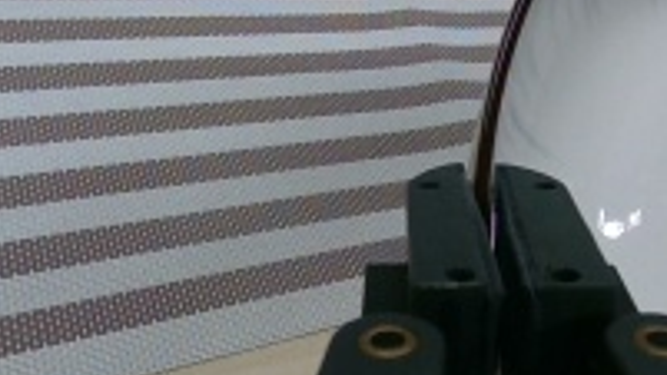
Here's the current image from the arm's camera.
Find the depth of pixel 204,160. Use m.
0.24 meters

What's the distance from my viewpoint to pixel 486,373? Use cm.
8 centimeters

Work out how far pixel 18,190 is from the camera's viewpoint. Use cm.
22 centimeters

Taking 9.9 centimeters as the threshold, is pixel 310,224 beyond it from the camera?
yes

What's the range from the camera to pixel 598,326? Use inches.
3 inches

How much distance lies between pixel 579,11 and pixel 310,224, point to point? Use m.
0.12 meters

